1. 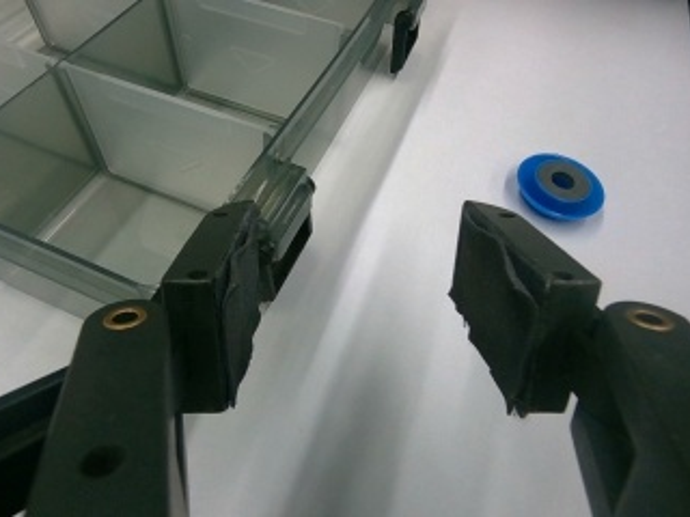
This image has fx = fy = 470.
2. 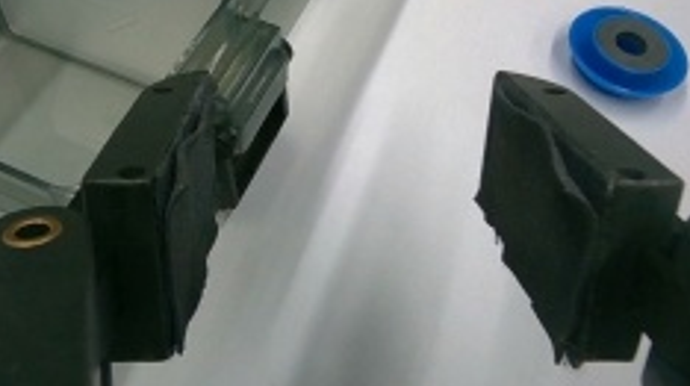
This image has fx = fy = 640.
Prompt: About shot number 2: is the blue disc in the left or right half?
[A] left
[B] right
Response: [B]

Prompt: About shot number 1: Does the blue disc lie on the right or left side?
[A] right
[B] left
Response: [A]

